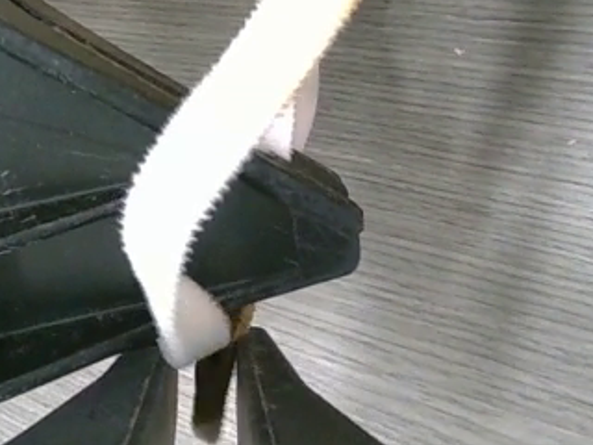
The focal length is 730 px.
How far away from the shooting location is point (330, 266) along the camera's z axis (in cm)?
12.9

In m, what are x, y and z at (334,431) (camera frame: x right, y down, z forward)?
(0.005, 0.026, 0.090)

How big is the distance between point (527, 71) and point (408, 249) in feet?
0.18

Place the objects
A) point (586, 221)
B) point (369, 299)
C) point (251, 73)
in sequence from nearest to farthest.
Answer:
point (251, 73) → point (586, 221) → point (369, 299)

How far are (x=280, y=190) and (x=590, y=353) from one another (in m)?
0.11

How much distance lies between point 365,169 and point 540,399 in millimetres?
78

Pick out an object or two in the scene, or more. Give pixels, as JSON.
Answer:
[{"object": "white tie", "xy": [243, 123]}]

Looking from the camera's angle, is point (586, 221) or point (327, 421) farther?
point (586, 221)

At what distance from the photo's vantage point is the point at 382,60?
0.21 meters

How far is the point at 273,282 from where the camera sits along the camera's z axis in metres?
0.13

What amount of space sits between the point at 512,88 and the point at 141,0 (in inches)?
4.98

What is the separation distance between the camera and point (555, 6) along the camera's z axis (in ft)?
0.63

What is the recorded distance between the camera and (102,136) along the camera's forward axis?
4.24 inches

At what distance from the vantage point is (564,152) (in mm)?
191

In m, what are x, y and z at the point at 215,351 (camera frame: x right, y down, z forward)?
(-0.014, 0.022, 0.125)

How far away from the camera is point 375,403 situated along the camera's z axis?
0.21 meters

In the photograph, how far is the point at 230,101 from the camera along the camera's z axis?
0.09 meters

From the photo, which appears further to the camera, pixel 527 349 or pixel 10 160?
pixel 527 349
